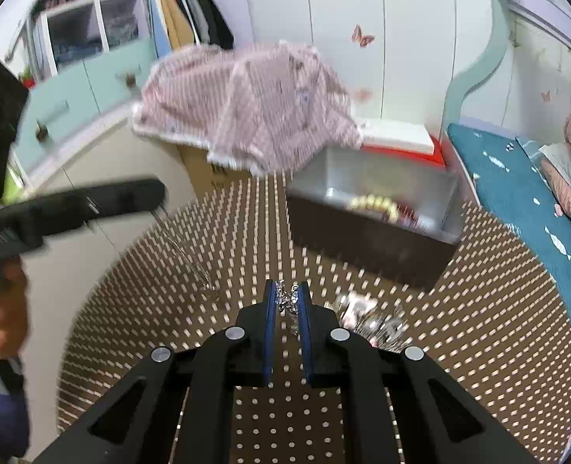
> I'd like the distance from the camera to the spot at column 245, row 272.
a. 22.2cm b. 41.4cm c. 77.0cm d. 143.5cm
a
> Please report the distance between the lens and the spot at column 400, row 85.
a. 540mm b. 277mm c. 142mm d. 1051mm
d
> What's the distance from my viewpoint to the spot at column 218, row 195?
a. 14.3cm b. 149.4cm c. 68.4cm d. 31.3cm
d
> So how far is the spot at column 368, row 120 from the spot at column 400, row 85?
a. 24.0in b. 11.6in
b
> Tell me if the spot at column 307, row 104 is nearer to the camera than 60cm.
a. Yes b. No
b
